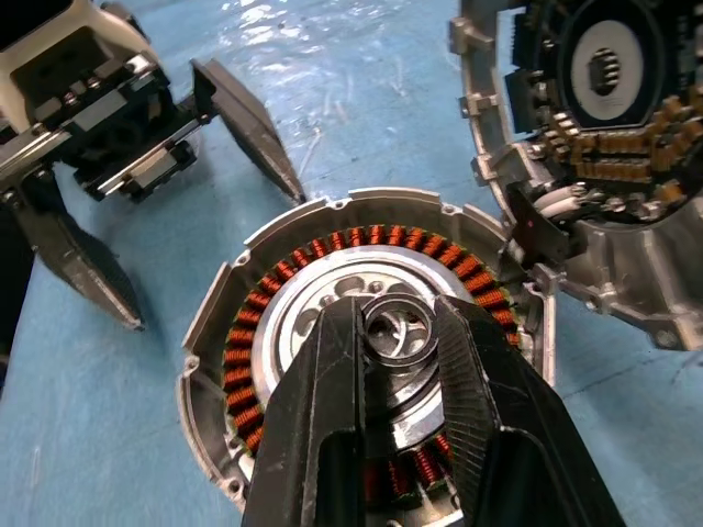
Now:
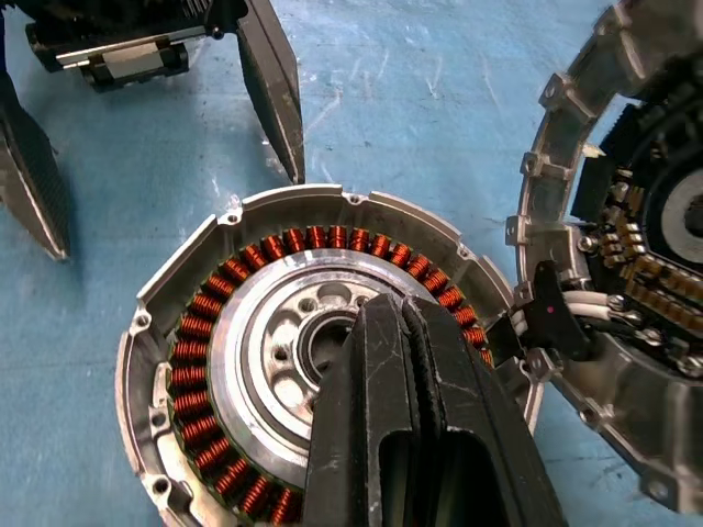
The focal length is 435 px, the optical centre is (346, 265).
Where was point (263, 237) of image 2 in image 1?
[274, 266]
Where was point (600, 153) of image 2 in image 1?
[514, 68]
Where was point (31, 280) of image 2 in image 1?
[121, 373]
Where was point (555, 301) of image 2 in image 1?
[530, 214]
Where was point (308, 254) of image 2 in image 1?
[313, 264]
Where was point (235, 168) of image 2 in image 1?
[250, 225]
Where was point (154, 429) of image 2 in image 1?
[232, 452]
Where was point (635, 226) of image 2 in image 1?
[562, 114]
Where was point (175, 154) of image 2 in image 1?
[200, 234]
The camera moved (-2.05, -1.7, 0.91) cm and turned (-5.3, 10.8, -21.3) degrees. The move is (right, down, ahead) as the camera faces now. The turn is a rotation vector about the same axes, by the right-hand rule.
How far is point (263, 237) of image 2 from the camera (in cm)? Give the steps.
In image 1: (274, 266)
Lens distortion: small
Without the rotation = (274, 266) rotated by (5.3, -10.8, 21.3) degrees = (200, 182)
Shift in x = 200 - 263 = -63 px
Pixels from centre = 200 - 346 = -146 px
Depth = (focal length · move right - pixels from centre · move ahead) / shift = (435 · (-2.05) - (-146) · 0.91) / (-63) = (-891.75 - (-132.86)) / (-63) = -758.89 / (-63) = 12.0 cm
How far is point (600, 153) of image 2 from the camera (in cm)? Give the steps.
In image 1: (514, 68)
Lens distortion: small
Without the rotation = (514, 68) rotated by (5.3, -10.8, 21.3) degrees = (496, 93)
Shift in x = 496 - 600 = -104 px
Pixels from centre = 496 - 346 = 150 px
Depth = (focal length · move right - pixels from centre · move ahead) / shift = (435 · (-2.05) - 150 · 0.91) / (-104) = (-891.75 - 136.5) / (-104) = -1028.25 / (-104) = 9.9 cm
